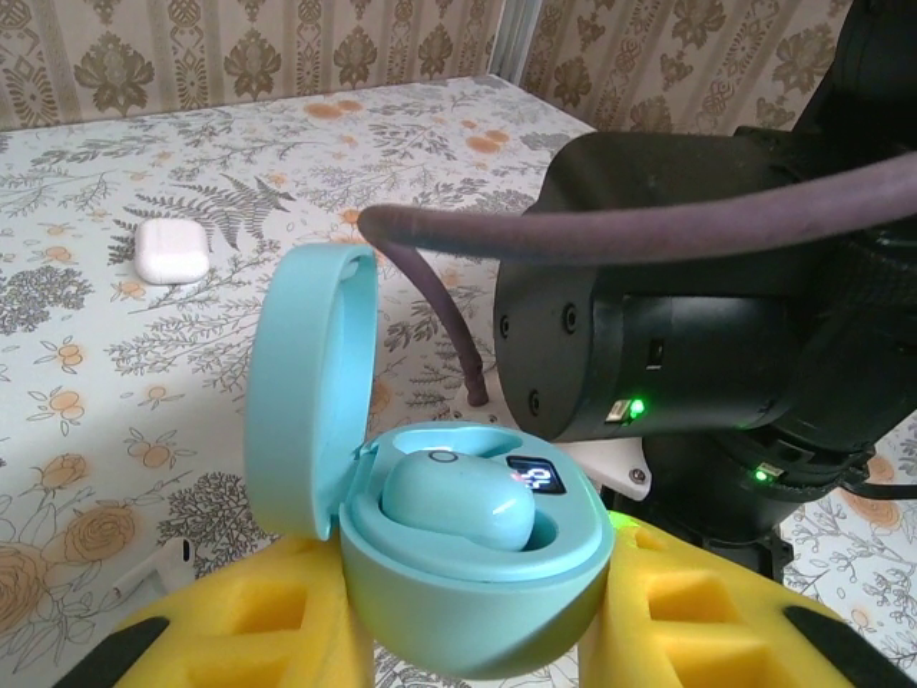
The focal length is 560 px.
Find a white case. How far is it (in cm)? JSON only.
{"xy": [174, 248], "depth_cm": 36.3}
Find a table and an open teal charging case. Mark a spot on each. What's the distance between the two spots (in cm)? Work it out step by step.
Table: at (86, 373), depth ≈ 30.4 cm
Open teal charging case: at (308, 389), depth ≈ 5.8 cm
Gap across the image ≈ 19.1 cm
Depth gap = 30.4 − 5.8 = 24.6 cm
Distance = √(gap across the image² + depth gap²) = √(19.1² + 24.6²) = 31.1 cm
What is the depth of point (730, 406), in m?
0.128
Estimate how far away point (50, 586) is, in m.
0.227
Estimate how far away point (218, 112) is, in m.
0.559
